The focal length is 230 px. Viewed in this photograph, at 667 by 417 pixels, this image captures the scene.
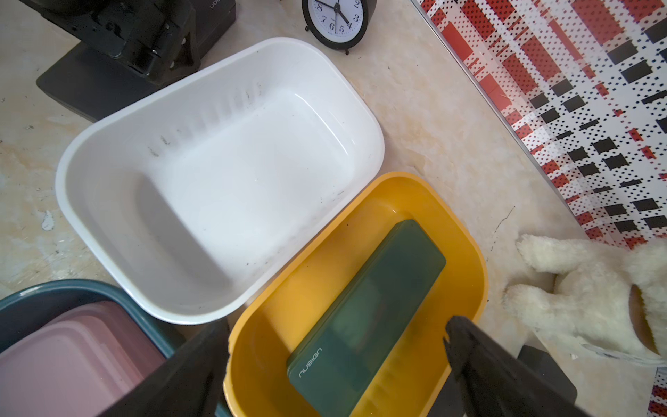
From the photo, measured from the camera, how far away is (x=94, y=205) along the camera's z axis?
0.171 metres

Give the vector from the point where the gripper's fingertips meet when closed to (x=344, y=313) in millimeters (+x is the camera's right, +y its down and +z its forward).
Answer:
(8, 49, 135)

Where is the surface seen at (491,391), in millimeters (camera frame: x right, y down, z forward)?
(50, 56, 75)

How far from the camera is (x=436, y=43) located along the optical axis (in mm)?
402

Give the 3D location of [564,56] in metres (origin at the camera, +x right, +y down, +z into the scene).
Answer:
(0.346, -0.209, 0.351)

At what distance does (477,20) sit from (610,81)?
211 millimetres

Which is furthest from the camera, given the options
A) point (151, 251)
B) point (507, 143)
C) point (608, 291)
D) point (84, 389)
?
point (507, 143)

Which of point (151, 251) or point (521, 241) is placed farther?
point (521, 241)

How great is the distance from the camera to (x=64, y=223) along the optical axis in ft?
0.662

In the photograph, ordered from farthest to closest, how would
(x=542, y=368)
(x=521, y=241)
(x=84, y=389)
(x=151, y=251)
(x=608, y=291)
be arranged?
1. (x=521, y=241)
2. (x=542, y=368)
3. (x=608, y=291)
4. (x=151, y=251)
5. (x=84, y=389)

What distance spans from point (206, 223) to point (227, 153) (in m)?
0.073

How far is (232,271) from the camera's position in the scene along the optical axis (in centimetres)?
23.1

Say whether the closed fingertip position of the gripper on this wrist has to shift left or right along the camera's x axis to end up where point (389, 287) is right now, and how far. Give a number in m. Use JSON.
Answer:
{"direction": "right", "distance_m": 0.057}

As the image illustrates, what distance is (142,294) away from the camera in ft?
0.504

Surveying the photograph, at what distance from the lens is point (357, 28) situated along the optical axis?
0.984 ft

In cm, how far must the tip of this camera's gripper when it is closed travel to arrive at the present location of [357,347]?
15.5

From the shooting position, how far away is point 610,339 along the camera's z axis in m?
0.252

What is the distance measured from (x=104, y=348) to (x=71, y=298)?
1.75 inches

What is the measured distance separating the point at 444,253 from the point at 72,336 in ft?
1.085

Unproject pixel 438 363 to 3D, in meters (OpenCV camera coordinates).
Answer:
(0.096, 0.138, 0.218)

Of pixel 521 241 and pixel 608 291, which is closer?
pixel 608 291

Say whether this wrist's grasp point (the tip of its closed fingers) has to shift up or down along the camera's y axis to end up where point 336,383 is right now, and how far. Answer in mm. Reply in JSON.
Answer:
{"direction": "down", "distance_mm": 101}

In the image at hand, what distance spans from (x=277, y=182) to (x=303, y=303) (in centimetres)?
12.5

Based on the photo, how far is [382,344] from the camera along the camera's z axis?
236 millimetres

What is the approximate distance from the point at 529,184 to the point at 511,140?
0.076 metres

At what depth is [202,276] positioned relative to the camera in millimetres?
221

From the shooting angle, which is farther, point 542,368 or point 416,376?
point 542,368
